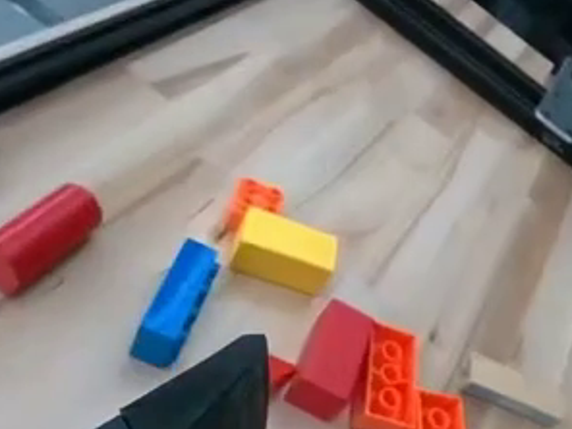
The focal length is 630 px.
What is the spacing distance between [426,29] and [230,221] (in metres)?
0.374

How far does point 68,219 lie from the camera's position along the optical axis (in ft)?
1.142

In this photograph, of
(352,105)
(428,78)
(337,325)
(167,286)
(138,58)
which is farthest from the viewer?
(428,78)

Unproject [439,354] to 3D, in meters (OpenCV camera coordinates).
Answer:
(0.105, 0.096, 0.414)

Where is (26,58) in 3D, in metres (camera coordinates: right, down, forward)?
(-0.161, -0.097, 0.421)

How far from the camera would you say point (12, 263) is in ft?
1.052

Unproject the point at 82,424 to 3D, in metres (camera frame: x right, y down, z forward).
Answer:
(-0.097, 0.101, 0.309)

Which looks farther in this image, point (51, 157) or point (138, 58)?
point (138, 58)

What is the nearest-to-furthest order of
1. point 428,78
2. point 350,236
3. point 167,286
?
point 167,286
point 350,236
point 428,78

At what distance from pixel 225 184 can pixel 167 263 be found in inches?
3.23

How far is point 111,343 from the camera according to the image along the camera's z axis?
0.340m

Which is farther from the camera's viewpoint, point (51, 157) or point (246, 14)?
point (246, 14)

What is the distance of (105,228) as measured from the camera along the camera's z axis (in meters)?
0.384

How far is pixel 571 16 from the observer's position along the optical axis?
280.5 centimetres

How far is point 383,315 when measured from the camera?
16.50 inches

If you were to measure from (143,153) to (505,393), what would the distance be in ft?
0.947

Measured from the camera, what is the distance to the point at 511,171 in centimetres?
59.2

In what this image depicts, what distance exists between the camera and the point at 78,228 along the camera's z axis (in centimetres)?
35.3

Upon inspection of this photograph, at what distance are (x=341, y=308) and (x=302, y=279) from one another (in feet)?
0.122

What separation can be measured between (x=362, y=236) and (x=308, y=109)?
0.429ft

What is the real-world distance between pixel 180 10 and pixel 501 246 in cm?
32.4

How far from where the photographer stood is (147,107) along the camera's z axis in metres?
0.462

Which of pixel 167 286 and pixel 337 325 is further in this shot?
pixel 337 325
